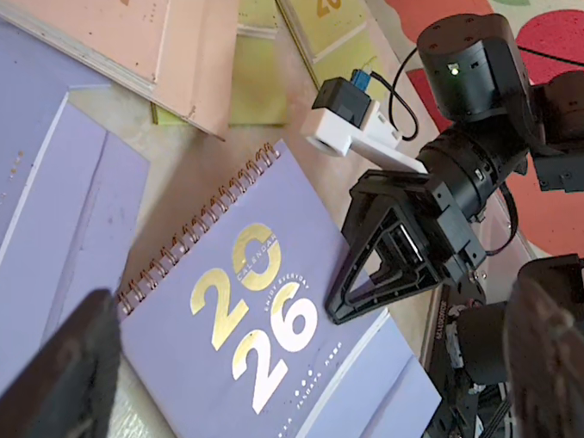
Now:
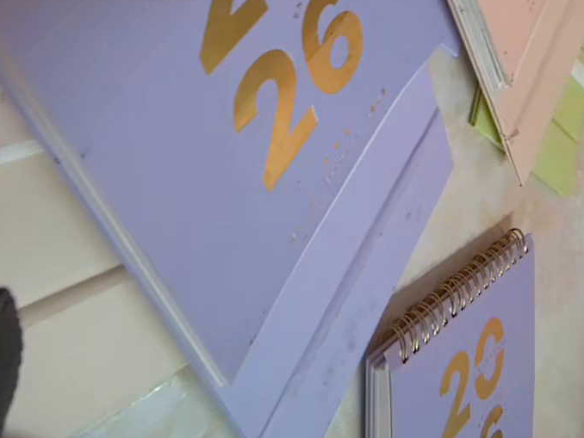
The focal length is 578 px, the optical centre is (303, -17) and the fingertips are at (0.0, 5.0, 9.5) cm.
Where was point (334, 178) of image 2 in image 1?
out of view
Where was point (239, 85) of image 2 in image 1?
out of view
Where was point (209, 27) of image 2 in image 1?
out of view
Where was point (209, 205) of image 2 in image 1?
out of view
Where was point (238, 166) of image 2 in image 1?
out of view
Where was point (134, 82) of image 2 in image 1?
out of view
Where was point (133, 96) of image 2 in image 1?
out of view
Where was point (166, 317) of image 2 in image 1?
out of view
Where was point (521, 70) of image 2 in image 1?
[163, 66]
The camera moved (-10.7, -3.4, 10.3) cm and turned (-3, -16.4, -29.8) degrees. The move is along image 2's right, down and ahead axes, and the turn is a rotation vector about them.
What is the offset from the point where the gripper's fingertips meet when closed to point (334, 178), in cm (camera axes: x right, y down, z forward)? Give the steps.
Same point in image 1: out of view, so can't triangulate
Estimated depth: about 20.4 cm
Right of the camera: about 1.1 cm
Down from the camera: about 6.4 cm
Offset = (right, down, depth) - fingertips = (1.1, 6.4, 20.4) - (0.0, 5.0, 9.5) = (1.1, 1.4, 10.9) cm
If I closed now, would that point be between the fingertips? no
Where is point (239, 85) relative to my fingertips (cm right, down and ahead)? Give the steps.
Same point in image 1: out of view, so can't triangulate
Estimated depth: about 16.5 cm
Right of the camera: about -1.8 cm
Down from the camera: about 2.7 cm
Offset = (right, down, depth) - fingertips = (-1.8, 2.7, 16.5) - (0.0, 5.0, 9.5) = (-1.8, -2.3, 7.0) cm
If I closed now, would that point be between the fingertips? no
